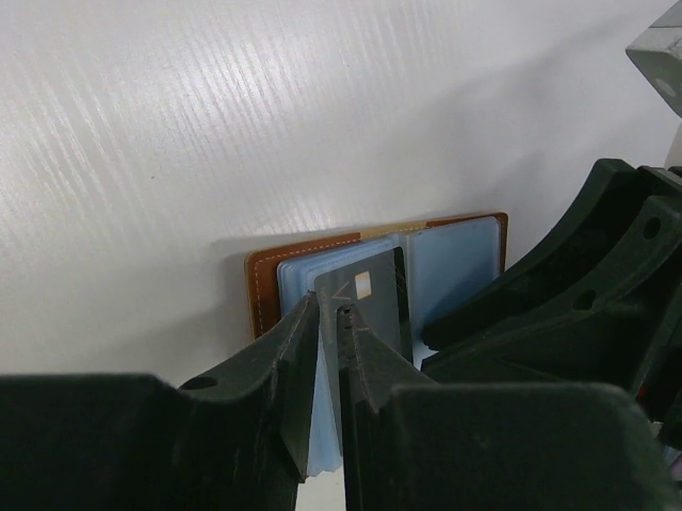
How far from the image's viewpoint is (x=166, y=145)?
0.484ft

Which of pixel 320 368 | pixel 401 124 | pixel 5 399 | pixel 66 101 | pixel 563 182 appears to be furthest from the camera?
pixel 563 182

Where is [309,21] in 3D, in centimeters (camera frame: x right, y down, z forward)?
(-1.4, -9.7, 16.8)

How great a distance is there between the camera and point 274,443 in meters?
0.075

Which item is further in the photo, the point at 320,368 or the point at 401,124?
the point at 401,124

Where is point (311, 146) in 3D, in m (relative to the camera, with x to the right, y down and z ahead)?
(-0.014, -0.048, 0.177)

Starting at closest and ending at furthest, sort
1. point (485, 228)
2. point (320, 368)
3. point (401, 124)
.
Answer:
point (320, 368), point (401, 124), point (485, 228)

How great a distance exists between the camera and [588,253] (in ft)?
0.613

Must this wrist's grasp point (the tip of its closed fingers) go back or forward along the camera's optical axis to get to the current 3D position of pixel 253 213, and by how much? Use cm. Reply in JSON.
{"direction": "forward", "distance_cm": 1.9}

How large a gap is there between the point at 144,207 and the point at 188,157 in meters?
0.024

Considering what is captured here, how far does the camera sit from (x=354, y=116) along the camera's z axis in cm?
18.5

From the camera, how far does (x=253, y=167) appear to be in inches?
6.50

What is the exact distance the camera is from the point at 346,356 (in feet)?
0.312

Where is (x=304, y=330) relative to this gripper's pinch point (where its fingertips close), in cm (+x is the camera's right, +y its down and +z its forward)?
(-0.5, 0.2, -2.5)

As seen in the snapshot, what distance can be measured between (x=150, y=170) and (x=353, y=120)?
87 millimetres

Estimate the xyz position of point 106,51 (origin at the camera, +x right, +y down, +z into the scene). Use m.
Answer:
(-0.077, -0.068, 0.134)

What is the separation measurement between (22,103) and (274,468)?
0.130 metres

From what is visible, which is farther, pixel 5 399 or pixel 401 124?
pixel 401 124

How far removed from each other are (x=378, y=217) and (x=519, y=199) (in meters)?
0.106

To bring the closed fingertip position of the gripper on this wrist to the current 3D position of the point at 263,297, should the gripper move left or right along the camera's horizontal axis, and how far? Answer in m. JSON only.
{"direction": "left", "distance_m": 0.026}

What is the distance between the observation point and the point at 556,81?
25.5 cm

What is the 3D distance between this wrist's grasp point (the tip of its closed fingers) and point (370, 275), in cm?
4.5

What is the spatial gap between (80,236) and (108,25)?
0.227 ft

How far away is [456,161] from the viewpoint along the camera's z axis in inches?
8.71

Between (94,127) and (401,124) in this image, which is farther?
(401,124)

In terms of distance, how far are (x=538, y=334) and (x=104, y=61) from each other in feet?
0.613

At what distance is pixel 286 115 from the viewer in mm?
169
